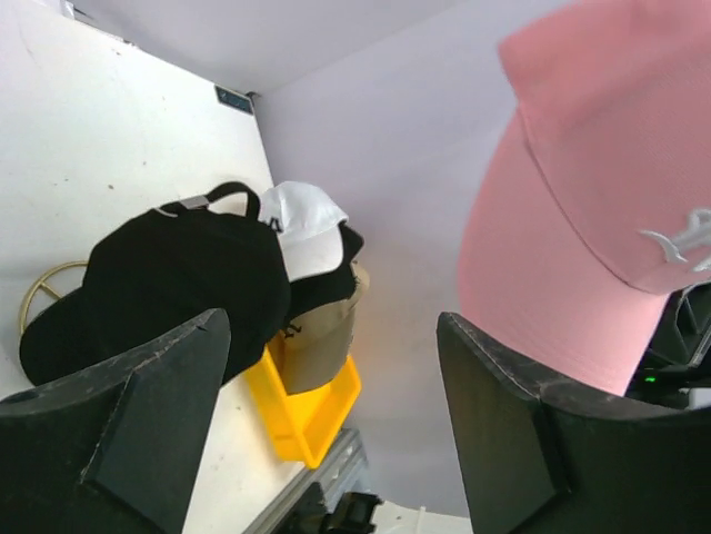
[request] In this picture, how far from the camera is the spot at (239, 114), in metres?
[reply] The spot at (239, 114) sits about 0.848 m away.
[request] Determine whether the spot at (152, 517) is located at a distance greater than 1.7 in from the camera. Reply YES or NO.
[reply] YES
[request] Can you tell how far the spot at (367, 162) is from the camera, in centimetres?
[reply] 88.1 cm.
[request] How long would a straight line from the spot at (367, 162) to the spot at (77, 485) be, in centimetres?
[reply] My estimate is 85.5 cm.
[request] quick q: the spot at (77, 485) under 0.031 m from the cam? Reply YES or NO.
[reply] NO
